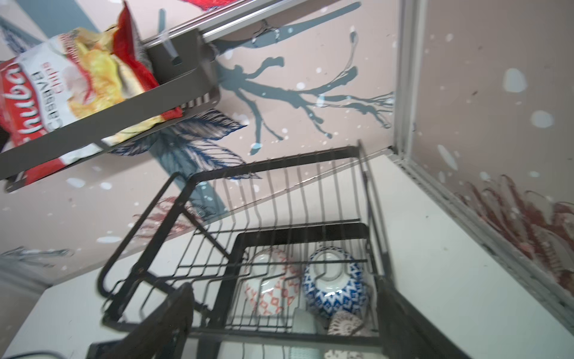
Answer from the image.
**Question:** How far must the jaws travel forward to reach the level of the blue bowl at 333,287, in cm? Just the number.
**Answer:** 14.9

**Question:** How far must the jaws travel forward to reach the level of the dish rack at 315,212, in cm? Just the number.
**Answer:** 37.0

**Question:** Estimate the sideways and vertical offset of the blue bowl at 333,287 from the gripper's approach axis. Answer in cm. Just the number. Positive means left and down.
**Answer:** (-7.4, 19.8)

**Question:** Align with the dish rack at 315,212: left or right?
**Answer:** right

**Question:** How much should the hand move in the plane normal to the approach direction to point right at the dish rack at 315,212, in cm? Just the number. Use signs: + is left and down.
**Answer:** (-7.6, 22.3)

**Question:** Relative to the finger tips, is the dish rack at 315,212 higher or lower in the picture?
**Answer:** higher

